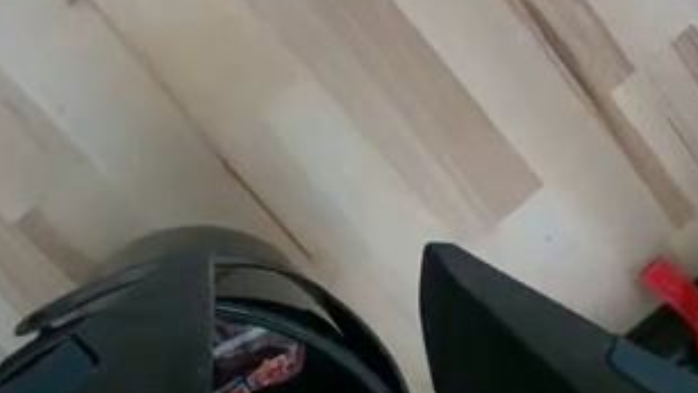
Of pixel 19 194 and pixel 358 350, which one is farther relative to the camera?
pixel 19 194

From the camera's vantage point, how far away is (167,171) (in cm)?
30.0

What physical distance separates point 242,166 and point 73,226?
75mm

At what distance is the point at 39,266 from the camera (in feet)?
0.994

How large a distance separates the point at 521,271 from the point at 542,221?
0.079ft

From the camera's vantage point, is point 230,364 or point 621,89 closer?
point 230,364

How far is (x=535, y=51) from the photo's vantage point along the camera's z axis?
309mm

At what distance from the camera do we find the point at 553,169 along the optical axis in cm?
32.5

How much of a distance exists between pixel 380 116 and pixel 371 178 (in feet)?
0.086

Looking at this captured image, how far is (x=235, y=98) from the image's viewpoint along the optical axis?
11.64 inches

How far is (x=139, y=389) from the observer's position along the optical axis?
0.214 feet

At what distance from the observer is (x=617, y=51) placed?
0.314 m

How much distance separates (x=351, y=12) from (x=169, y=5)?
0.235 feet

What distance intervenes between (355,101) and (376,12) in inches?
1.43

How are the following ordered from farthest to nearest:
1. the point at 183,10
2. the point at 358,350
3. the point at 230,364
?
1. the point at 183,10
2. the point at 230,364
3. the point at 358,350

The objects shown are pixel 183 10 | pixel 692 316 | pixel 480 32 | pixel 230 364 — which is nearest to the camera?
pixel 230 364

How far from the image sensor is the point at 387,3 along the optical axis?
0.965ft

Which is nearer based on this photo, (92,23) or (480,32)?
(92,23)

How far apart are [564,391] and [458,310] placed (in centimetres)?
2.4

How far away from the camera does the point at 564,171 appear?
1.070 feet

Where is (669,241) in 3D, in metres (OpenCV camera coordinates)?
(0.139, 0.019, 0.343)

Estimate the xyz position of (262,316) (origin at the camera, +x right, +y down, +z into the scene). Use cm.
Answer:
(-2.3, 3.2, 19.7)

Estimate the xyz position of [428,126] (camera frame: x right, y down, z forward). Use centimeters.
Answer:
(3.2, -2.9, 31.1)
